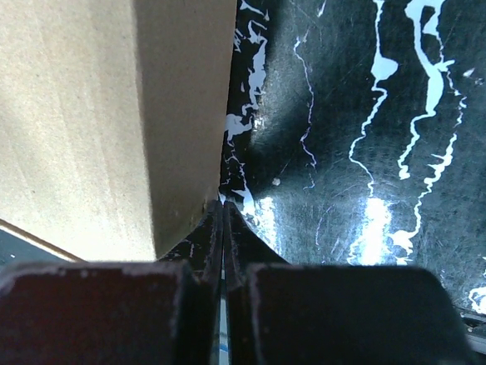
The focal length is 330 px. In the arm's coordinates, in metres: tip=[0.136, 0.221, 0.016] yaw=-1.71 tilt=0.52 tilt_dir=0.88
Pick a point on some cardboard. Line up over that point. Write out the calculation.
Cardboard: at (94, 68)
Spot straight below the gripper: (230, 201)
Offset right in the image ≈ -0.009 m
Offset up in the image ≈ 0.078 m
Image right, in the arm's axes = (cos(yaw), sin(yaw)) = (cos(-1.71), sin(-1.71)) = (-0.139, -0.990)
Image up, in the arm's axes = (-sin(yaw), cos(yaw)) = (0.990, -0.139)
Move = offset right × image right + offset up × image up = -0.009 × (-0.139, -0.990) + 0.078 × (0.990, -0.139) = (0.078, -0.002) m
Goal = tip + move = (0.136, 0.221) + (0.078, -0.002) = (0.214, 0.219) m
Length of the move = √(0.078² + (-0.002)²) = 0.078 m
Already lined up (within 0.02 m)? 0.078 ≥ 0.02, so no
